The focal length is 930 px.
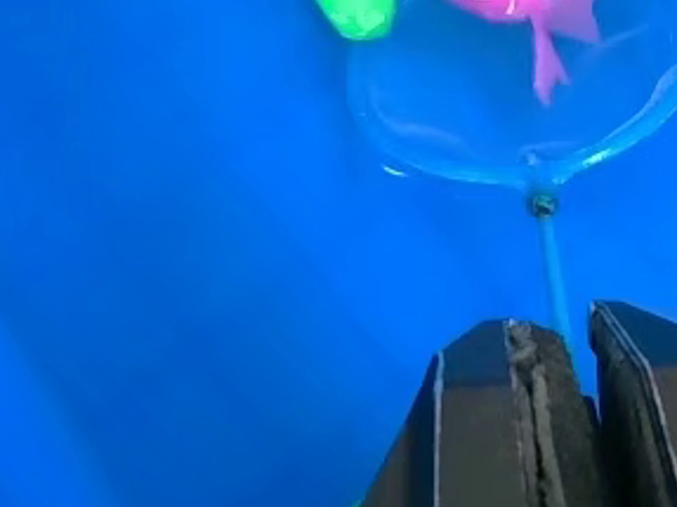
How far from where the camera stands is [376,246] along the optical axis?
0.188 m

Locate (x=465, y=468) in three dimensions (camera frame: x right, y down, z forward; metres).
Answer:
(0.009, 0.015, 0.065)

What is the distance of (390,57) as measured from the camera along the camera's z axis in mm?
201

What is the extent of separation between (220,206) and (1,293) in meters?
0.046

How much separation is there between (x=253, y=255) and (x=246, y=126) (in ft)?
0.098

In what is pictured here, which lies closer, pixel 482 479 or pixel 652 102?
pixel 482 479

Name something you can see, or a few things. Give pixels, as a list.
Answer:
- net handle (543,253)

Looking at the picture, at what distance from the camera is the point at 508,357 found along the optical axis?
0.079 meters

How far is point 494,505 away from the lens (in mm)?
61

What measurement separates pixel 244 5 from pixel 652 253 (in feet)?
0.348

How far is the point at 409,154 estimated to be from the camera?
0.634 feet

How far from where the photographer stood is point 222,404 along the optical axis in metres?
0.181

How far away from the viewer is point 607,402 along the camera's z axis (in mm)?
74

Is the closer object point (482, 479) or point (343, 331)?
point (482, 479)

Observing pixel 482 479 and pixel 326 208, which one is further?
pixel 326 208

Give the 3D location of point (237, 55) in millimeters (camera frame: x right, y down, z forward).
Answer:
(-21, -43, 209)

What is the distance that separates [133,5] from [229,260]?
0.067 m

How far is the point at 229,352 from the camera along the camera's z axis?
185 millimetres
